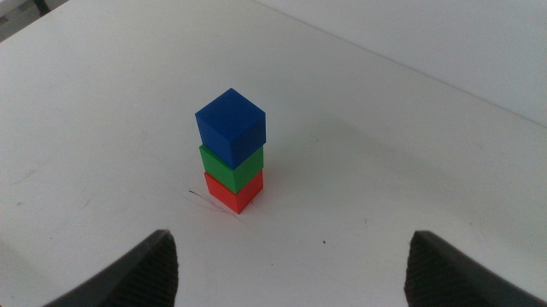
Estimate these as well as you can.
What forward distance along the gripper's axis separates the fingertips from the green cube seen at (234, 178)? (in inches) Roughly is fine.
I'd say 11 inches.
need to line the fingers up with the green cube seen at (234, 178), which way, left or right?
left
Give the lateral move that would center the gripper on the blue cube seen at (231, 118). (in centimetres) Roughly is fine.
Just about 5 centimetres left.
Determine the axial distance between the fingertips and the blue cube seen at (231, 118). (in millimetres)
262 millimetres.
